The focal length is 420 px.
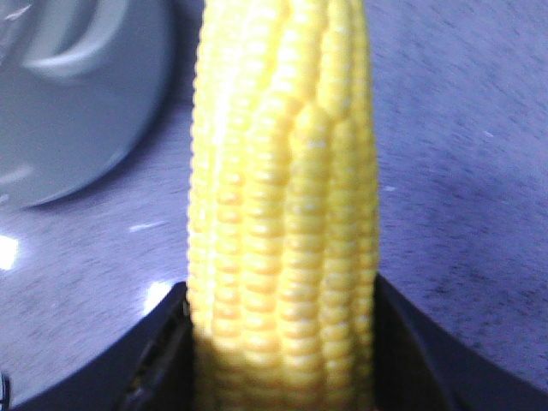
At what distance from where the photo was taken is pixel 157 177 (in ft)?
1.053

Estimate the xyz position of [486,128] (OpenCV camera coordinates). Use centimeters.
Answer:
(14.0, -4.3, 27.7)

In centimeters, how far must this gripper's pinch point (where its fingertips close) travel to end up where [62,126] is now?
18.9

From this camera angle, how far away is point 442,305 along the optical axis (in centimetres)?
26.4

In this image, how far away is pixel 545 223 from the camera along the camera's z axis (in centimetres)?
26.1

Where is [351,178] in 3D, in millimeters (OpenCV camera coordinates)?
(17, -4, 88)

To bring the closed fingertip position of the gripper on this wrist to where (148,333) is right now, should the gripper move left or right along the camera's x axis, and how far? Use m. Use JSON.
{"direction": "left", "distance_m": 0.026}

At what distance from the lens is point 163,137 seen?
0.326m

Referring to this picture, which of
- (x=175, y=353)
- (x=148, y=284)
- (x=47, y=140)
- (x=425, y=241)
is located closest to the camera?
(x=175, y=353)

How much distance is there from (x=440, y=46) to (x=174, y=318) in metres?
0.277

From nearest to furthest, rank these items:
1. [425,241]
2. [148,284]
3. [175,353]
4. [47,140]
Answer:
[175,353]
[47,140]
[425,241]
[148,284]

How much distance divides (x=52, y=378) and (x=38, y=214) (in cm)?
12.4

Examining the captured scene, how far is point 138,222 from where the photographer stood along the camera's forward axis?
31.8cm

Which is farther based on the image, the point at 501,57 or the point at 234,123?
the point at 501,57

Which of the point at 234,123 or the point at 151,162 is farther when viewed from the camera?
the point at 151,162

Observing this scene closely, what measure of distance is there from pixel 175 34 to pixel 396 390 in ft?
1.083

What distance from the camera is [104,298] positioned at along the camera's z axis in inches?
12.30

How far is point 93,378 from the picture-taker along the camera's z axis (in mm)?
67

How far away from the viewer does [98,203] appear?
0.328 metres

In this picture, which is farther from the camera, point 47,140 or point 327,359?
point 47,140

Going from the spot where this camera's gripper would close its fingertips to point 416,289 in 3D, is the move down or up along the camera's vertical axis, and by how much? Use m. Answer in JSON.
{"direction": "down", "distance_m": 0.028}

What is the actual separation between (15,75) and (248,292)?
0.602 ft

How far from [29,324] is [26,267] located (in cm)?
4.3

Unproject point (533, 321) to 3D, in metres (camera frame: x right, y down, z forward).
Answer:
(0.156, 0.075, 0.253)

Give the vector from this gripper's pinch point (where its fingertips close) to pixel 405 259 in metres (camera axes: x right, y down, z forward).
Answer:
(0.084, 0.010, 0.157)

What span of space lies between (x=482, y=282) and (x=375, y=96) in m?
0.140

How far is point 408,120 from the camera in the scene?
0.946ft
